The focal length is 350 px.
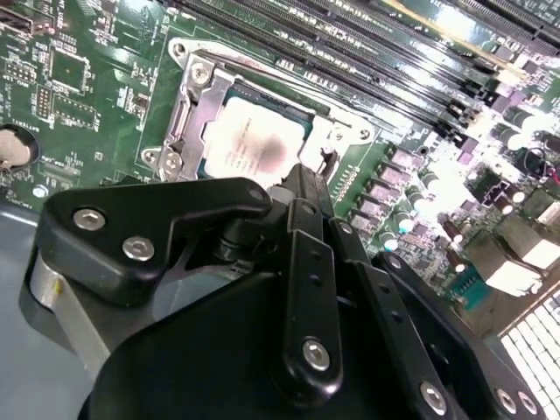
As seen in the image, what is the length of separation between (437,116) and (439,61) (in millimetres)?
25

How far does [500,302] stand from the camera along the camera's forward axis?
19.9cm

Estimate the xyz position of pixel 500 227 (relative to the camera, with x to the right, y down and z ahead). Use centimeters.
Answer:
(12.5, 1.2, 19.5)

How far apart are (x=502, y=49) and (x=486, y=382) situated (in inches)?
5.41

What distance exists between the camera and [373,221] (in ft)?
0.652

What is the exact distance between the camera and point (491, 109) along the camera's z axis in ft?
0.481

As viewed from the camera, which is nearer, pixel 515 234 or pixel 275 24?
pixel 275 24

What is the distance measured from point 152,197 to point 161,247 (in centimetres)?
1.9

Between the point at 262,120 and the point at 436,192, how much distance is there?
9.7cm

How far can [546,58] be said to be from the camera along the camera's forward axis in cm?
15.1

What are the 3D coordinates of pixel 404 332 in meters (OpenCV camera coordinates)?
(0.030, 0.030, 0.082)

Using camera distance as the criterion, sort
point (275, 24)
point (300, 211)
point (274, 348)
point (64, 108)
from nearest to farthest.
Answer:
point (274, 348)
point (300, 211)
point (275, 24)
point (64, 108)

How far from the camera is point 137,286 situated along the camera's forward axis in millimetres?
70

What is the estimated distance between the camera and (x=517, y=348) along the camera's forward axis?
0.181m

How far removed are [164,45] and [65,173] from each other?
92 millimetres

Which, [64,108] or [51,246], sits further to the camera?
[64,108]

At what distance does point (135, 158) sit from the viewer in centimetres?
18.3

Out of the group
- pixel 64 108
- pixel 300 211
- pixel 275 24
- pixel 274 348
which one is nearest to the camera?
pixel 274 348

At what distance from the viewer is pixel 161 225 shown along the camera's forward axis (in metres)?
0.083

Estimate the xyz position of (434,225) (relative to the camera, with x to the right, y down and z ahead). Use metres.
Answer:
(0.090, 0.010, 0.199)

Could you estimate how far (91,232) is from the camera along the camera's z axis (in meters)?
0.071

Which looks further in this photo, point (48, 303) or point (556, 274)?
point (556, 274)

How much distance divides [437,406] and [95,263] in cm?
7.1
